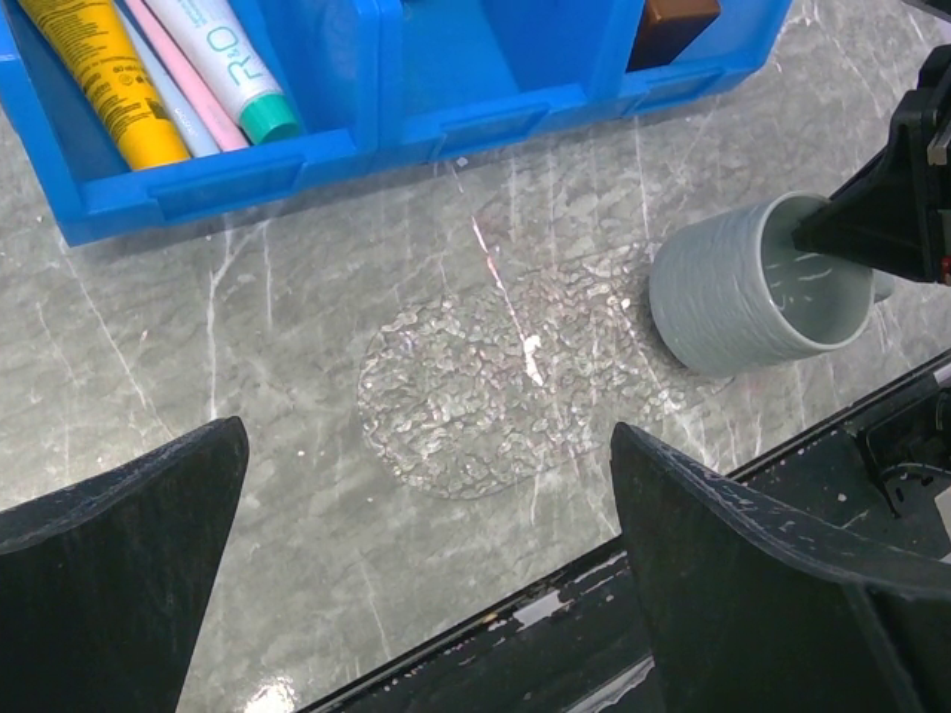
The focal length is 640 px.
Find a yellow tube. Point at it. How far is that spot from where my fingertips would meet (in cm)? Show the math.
Where the fingertips would meet: pixel (425, 436), depth ≈ 14.9 cm
Yellow tube: pixel (118, 104), depth ≈ 31.2 cm
Forward = object depth - fingertip depth = 31.2 - 14.9 = 16.3 cm
Right of the fingertips ≈ -15.7 cm
Down from the fingertips ≈ -14.3 cm
Straight-line distance = √(forward² + right² + down²) = √(16.3² + (-15.7)² + (-14.3)²) = 26.8 cm
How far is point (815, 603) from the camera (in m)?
0.066
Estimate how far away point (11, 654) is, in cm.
7.1
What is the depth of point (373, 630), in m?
0.333
